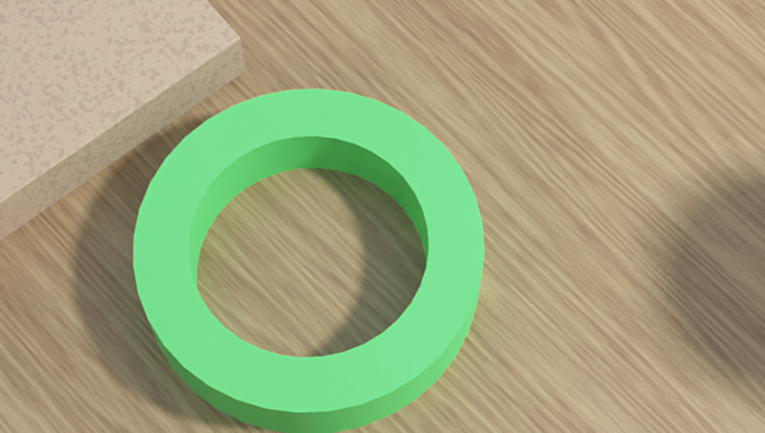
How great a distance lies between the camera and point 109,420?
0.491 metres

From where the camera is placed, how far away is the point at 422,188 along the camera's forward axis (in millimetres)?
498

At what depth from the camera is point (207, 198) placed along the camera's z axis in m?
0.502

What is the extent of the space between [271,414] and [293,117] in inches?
3.91

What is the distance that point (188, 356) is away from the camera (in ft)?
1.556

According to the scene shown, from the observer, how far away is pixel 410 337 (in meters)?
0.477

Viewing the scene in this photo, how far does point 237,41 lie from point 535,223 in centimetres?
11.7

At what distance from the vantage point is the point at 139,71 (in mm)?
515

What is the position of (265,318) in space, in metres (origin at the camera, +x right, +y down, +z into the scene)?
(-0.038, 0.033, 0.505)

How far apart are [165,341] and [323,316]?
0.056 m

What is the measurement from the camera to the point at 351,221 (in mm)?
519

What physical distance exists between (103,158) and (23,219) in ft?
0.109

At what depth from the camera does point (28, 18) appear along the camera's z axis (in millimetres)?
523

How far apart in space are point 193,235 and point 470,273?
0.090 meters

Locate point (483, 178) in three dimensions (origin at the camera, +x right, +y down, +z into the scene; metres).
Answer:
(0.034, -0.013, 0.526)

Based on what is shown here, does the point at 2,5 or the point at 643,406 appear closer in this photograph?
the point at 643,406

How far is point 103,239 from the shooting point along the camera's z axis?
20.32 inches

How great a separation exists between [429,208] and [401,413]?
0.066m

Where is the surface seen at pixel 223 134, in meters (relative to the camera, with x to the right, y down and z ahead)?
(-0.052, -0.027, 0.505)
